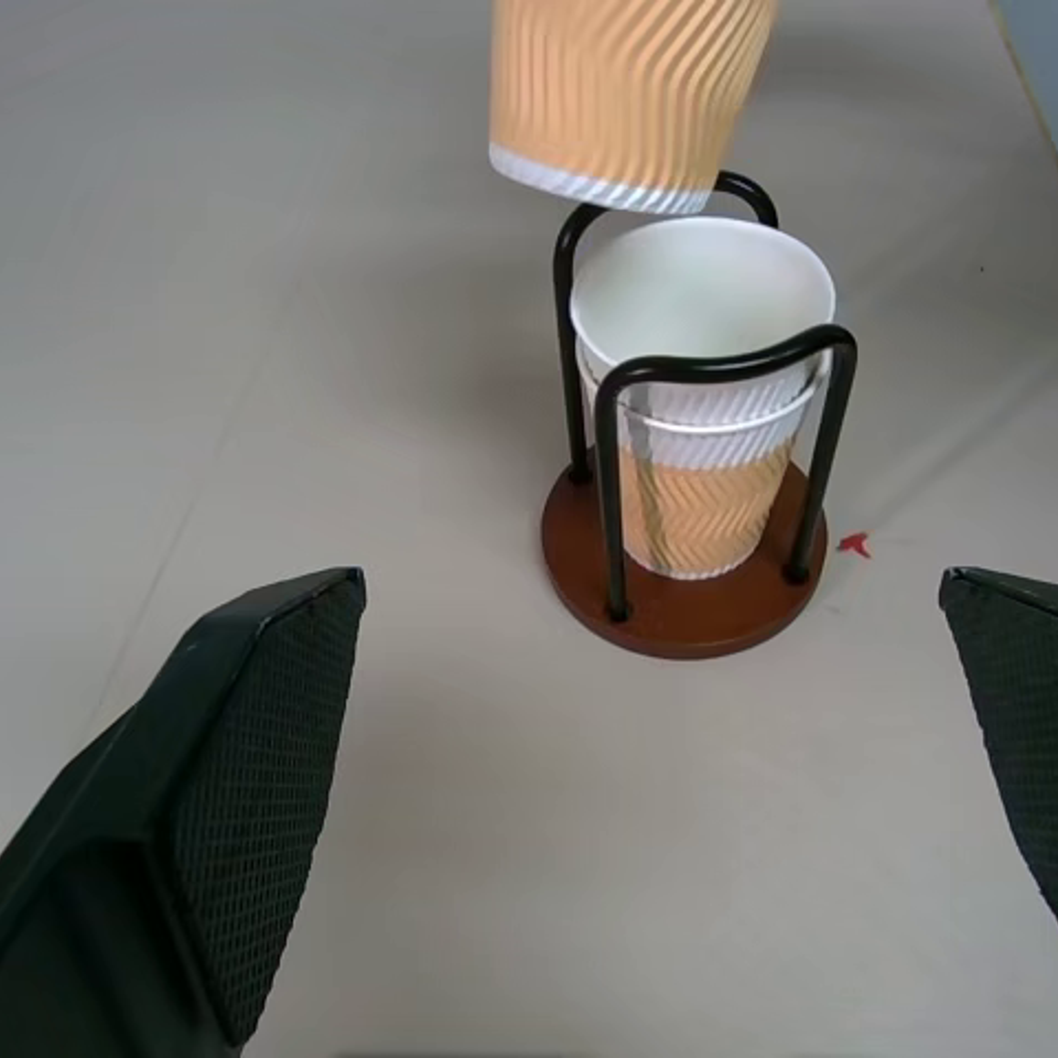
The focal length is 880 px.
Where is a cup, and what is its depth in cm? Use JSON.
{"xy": [613, 93], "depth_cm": 18.7}
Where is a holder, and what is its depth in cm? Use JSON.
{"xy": [677, 618], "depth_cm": 28.7}
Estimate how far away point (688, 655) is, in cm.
28.5
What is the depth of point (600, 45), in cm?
18.1
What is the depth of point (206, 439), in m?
0.36
